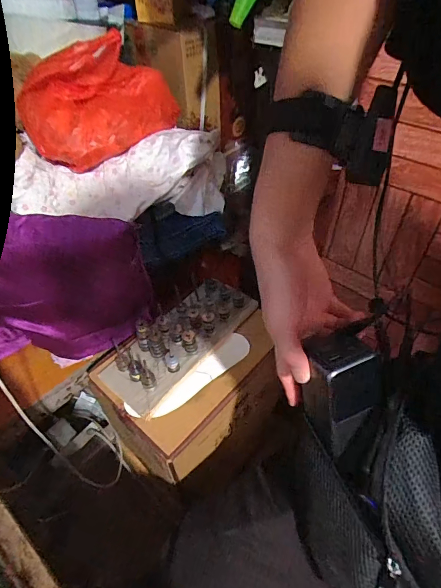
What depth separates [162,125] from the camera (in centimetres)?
70.4

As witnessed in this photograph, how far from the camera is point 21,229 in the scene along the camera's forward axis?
0.548 meters

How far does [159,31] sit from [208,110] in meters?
0.181

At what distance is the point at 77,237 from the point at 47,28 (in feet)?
1.424

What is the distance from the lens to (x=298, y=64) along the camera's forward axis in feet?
1.111

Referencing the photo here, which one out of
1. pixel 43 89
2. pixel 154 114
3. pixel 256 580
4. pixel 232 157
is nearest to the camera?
pixel 256 580

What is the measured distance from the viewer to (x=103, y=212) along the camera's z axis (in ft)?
2.156

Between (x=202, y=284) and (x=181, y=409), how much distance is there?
233mm

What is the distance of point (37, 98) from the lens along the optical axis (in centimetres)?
61.2

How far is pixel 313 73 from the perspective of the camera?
33.7 centimetres

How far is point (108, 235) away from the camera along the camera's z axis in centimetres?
54.2

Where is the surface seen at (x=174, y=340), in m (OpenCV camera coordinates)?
(-0.079, 0.081, 0.649)

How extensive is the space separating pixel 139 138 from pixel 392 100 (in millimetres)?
477

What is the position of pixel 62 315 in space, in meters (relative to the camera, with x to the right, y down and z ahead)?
(-0.266, 0.037, 0.633)

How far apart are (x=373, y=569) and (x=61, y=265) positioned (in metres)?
0.510

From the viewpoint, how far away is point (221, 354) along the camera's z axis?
645 millimetres

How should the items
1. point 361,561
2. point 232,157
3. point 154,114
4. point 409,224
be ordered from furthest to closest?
point 232,157 > point 154,114 > point 409,224 > point 361,561

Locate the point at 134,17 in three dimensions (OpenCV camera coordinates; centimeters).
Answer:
(-19.2, -61.4, 83.4)

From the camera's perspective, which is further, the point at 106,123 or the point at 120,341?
the point at 120,341

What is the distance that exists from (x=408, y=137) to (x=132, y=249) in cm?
39.7

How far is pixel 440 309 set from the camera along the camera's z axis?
1.833ft

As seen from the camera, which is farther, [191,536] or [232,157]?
[232,157]

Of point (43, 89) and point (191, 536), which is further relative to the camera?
point (43, 89)
